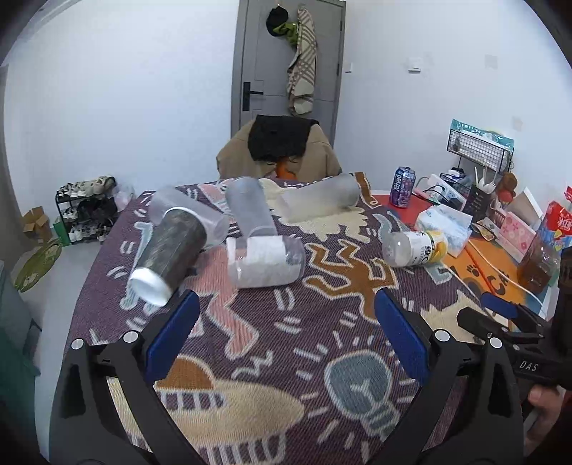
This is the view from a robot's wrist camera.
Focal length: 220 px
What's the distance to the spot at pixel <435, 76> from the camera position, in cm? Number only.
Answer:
71.4
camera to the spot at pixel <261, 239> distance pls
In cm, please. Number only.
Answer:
30.2
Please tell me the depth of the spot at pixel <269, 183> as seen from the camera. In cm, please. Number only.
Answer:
56.3
